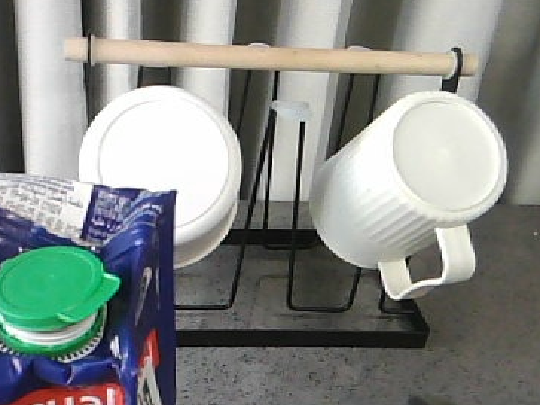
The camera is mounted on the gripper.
1. Before I do anything, I need to know how wide the cup near <406, 188> is. In mm, please. No need to be exact.
Around 114mm across.
